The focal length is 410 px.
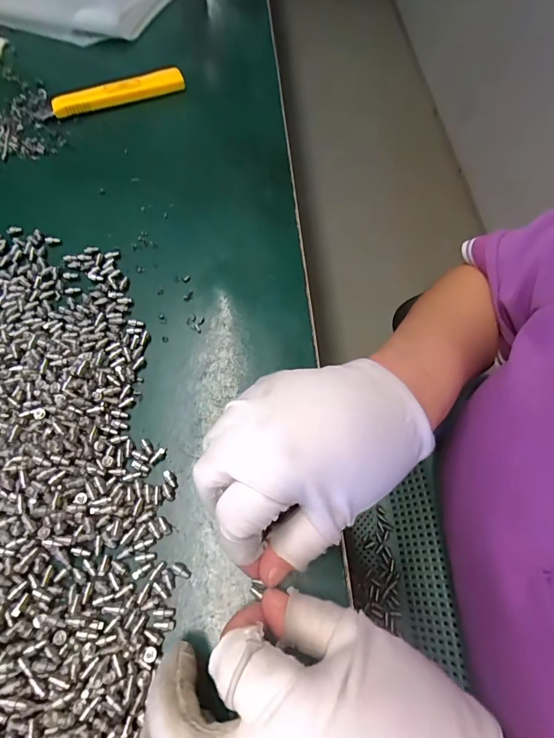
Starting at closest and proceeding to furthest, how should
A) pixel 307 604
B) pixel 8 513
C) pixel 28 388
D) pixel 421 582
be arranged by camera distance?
pixel 307 604
pixel 8 513
pixel 28 388
pixel 421 582

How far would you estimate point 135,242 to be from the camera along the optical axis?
0.984ft

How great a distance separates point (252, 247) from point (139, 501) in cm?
18.6

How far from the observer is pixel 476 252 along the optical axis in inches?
12.82

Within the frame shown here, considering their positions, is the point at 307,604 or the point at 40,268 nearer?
the point at 307,604

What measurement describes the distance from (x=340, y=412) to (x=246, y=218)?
0.632 ft

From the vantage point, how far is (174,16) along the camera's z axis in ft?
1.416

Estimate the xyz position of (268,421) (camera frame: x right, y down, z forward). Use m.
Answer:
(-0.004, 0.024, 0.186)

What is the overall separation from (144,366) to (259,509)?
128 millimetres

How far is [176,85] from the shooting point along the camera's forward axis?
0.370m

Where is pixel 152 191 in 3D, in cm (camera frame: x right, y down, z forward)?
(-9.6, -13.8, 31.8)

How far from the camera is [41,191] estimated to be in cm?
32.2

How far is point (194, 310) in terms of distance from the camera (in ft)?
0.903

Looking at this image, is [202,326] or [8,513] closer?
[8,513]

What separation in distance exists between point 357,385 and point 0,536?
19.5 centimetres

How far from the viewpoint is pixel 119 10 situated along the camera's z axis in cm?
38.6

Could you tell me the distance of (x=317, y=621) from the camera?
182 millimetres

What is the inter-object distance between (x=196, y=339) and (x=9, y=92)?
31.8 centimetres

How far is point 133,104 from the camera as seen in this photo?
36.8cm

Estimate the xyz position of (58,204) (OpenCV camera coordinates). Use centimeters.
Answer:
(-17.0, -12.7, 31.7)

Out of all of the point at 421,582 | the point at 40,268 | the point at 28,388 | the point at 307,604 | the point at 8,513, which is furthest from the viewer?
the point at 421,582

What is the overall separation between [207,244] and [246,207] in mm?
48
